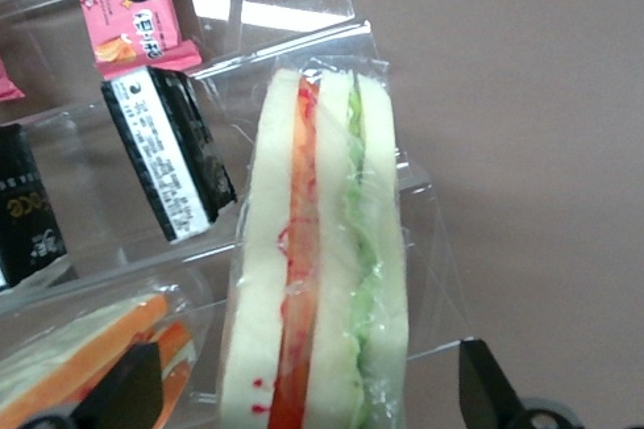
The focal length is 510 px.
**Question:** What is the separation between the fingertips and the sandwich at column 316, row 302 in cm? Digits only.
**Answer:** 2.3

